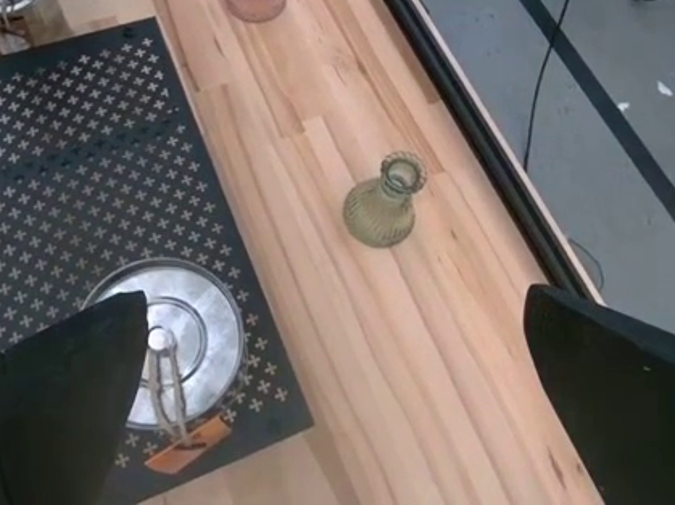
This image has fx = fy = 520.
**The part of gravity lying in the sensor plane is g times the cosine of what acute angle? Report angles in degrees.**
70

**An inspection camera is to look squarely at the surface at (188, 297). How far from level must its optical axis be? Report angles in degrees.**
79

